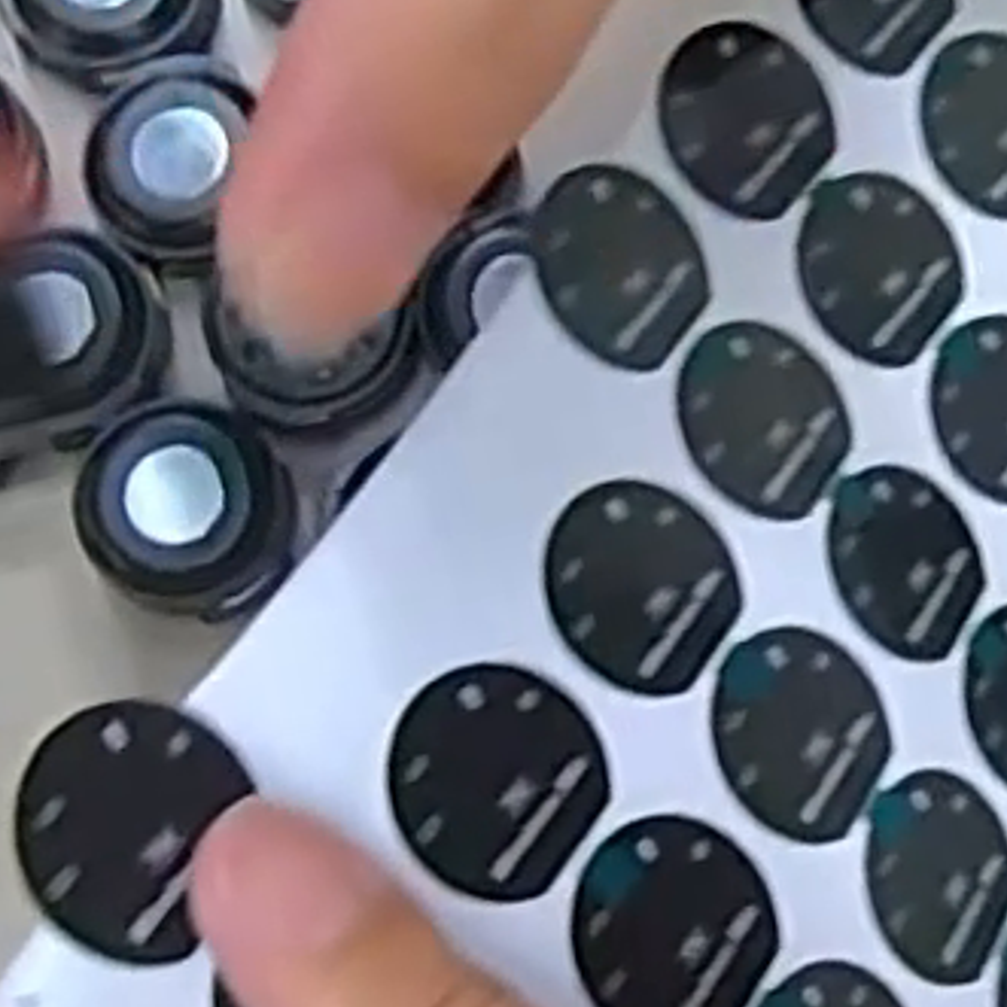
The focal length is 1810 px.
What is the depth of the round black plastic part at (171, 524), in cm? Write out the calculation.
Edges: (73, 512), (298, 512)
True size ≈ 3.2 cm
Size in pixels = 298 - 73 = 225 px
Distance from the camera = focal length × true size / size in pixels = 1810 × 3.2 / 225 = 25.7 cm
